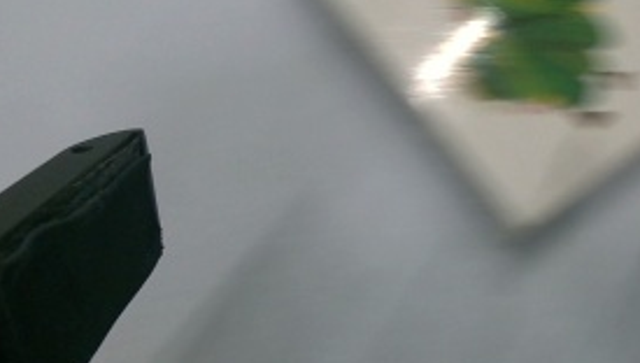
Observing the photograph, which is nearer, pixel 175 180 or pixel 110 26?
pixel 175 180

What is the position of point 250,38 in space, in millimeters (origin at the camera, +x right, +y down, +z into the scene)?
(-20, -43, 151)

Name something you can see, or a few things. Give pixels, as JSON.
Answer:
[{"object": "book", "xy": [589, 26]}]

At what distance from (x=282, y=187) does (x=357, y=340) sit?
0.138 ft

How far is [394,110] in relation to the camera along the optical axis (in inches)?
5.39

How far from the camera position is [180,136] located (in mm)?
141

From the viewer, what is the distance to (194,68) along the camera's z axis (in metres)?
0.149

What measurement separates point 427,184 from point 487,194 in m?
0.016

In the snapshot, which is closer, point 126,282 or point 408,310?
point 126,282

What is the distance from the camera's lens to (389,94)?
13.9cm

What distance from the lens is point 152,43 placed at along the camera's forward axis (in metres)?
0.153

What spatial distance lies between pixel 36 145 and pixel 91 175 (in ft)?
0.276

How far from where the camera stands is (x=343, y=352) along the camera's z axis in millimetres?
117

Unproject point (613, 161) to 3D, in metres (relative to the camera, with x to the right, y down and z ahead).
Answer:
(0.076, -0.005, 0.123)

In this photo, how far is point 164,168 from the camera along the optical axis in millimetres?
138

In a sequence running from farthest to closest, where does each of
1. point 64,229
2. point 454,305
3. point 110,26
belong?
1. point 110,26
2. point 454,305
3. point 64,229

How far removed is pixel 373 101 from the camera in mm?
139
